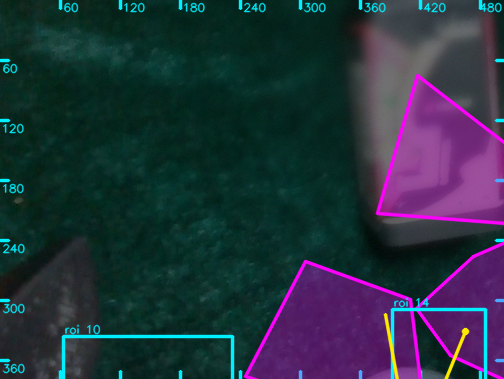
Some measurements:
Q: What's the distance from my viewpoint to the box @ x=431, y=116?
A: 21.6cm, roughly.
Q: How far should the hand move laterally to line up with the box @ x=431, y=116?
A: 2.4cm to the right, roughly.
